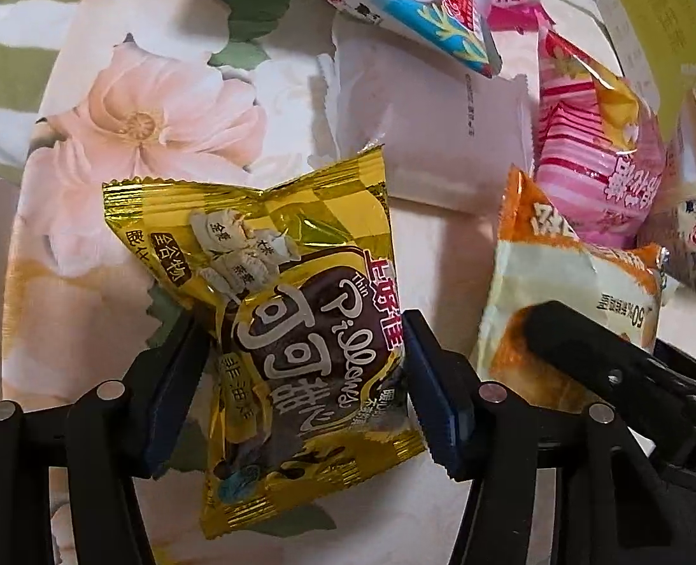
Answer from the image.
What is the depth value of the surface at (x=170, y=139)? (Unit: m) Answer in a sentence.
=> The distance from the camera to the surface at (x=170, y=139) is 0.127 m.
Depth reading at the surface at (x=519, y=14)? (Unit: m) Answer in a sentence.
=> In this image, the depth of the surface at (x=519, y=14) is roughly 0.196 m.
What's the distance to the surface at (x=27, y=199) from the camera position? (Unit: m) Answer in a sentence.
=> The z-distance from the camera to the surface at (x=27, y=199) is 0.100 m.
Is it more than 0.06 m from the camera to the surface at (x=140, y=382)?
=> Yes.
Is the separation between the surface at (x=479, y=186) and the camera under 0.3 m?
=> Yes.
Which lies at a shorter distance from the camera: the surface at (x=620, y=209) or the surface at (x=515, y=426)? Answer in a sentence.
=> Of the surface at (x=620, y=209) and the surface at (x=515, y=426), nearest the camera position is the surface at (x=515, y=426).
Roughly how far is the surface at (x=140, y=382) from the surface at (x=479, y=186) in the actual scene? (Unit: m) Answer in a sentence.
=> The distance of the surface at (x=140, y=382) from the surface at (x=479, y=186) is about 0.130 m.
